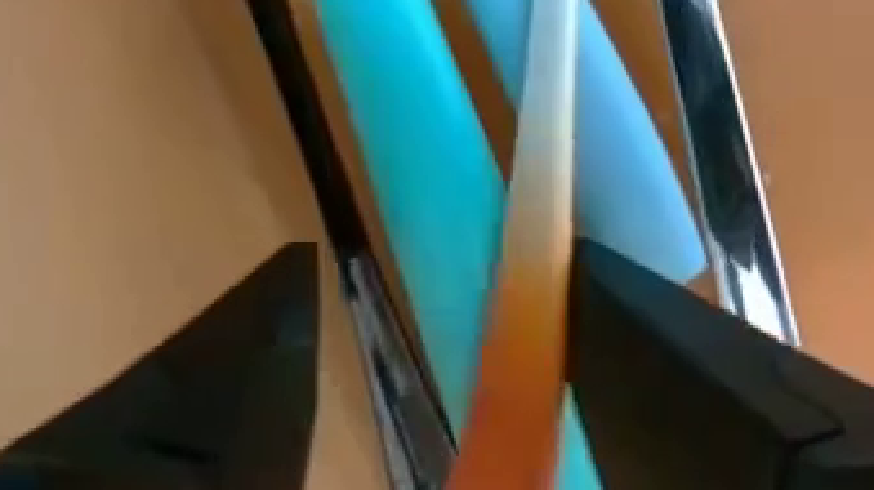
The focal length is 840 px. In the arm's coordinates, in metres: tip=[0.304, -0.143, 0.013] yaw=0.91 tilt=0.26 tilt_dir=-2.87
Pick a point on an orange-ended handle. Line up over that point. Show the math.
Orange-ended handle: at (532, 333)
Where the gripper would land: (456, 287)
Offset right in the picture ~ 0.010 m
Offset up in the picture ~ -0.002 m
Picture right, in the arm's axes = (cos(yaw), sin(yaw)) = (cos(0.91), sin(0.91)) = (0.614, 0.790)
Picture up, in the arm's axes = (-sin(yaw), cos(yaw)) = (-0.790, 0.614)
Move = offset right * picture right + offset up * picture up = 0.010 * (0.614, 0.790) + (-0.002) * (-0.790, 0.614) = (0.008, 0.007) m
Target = tip + move = (0.304, -0.143) + (0.008, 0.007) = (0.312, -0.136) m
Length of the move = sqrt(0.008**2 + 0.007**2) = 0.011 m
Lined up before the move (within 0.02 m)? 0.011 < 0.02, so yes
